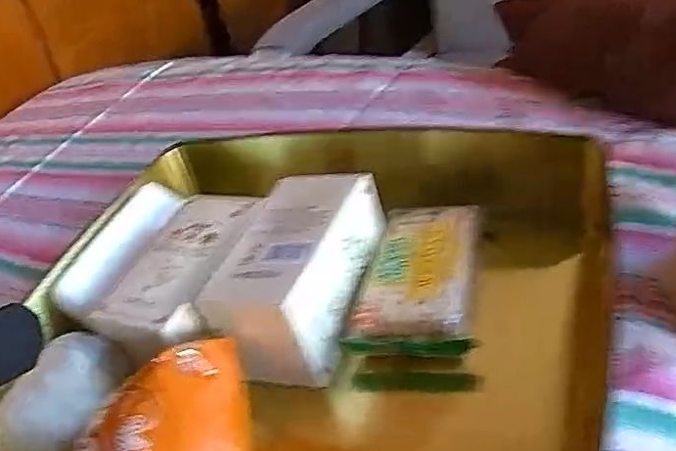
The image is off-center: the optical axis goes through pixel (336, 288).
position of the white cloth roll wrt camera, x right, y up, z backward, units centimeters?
[-12.6, -4.0, -24.4]
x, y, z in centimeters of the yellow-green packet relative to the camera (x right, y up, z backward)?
[3.7, 1.7, -27.2]
